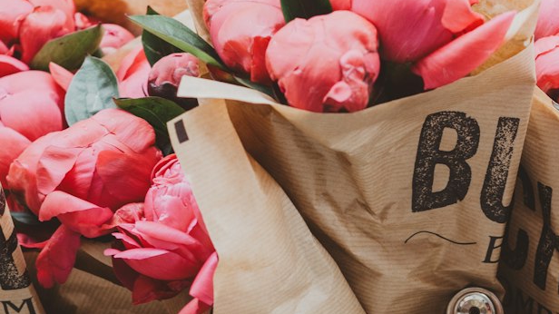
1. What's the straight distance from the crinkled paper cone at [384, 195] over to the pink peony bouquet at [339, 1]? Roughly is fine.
roughly 5 inches
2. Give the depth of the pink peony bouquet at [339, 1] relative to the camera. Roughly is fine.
Close to 44 inches.
